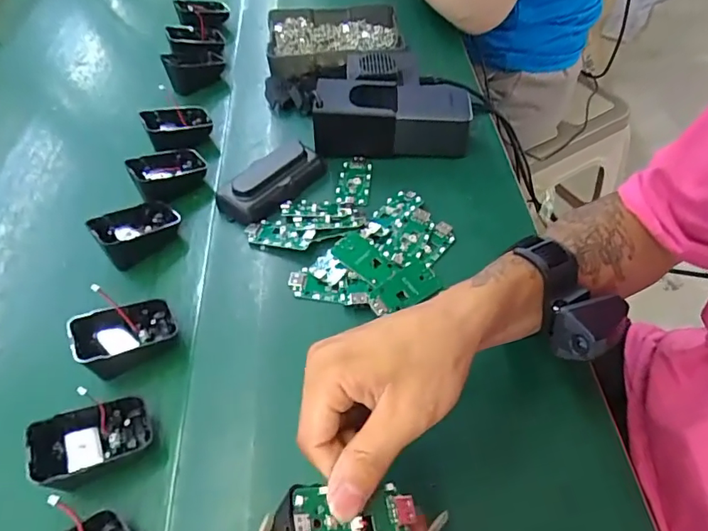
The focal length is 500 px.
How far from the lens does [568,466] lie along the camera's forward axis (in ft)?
1.090

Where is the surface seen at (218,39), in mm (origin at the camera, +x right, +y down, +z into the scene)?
(-179, -300, 672)

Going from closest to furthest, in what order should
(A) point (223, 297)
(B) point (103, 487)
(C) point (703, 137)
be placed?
(C) point (703, 137) → (B) point (103, 487) → (A) point (223, 297)

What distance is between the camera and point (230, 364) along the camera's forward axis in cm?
38.2

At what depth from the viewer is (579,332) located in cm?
29.0

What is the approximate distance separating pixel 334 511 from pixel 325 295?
0.198 meters

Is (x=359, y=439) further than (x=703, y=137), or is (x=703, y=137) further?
(x=703, y=137)

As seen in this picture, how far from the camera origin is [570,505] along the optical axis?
1.058ft

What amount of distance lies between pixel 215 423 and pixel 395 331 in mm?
167

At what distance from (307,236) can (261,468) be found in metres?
0.192

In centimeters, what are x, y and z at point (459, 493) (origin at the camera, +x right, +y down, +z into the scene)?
(7.1, 15.3, 33.5)

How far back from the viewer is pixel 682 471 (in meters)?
0.366

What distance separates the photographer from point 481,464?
341mm

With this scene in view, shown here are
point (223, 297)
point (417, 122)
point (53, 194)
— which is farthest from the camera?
point (53, 194)

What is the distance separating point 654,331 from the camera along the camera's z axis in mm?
506

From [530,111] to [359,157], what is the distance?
43.4cm

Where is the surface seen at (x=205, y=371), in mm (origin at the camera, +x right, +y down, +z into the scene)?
(-109, 78, 379)

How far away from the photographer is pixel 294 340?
39.6 centimetres

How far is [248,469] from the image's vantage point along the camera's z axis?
0.335 meters

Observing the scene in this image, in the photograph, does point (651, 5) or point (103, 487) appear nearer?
point (103, 487)

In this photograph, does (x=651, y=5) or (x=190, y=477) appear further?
(x=651, y=5)

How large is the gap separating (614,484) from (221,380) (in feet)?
0.914

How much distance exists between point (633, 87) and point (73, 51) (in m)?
1.674
